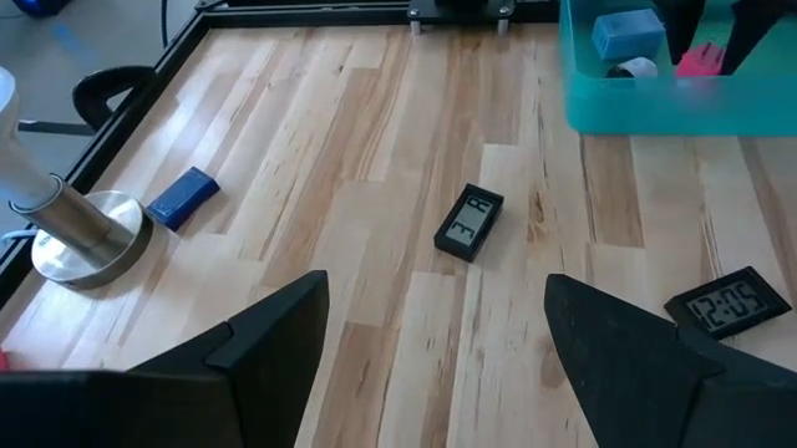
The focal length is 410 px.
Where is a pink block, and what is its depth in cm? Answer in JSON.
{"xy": [701, 61], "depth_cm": 36.5}
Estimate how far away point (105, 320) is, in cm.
33.7
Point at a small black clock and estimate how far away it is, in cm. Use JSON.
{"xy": [735, 303], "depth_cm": 26.6}
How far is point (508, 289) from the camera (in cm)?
30.6
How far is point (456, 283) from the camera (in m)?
0.314
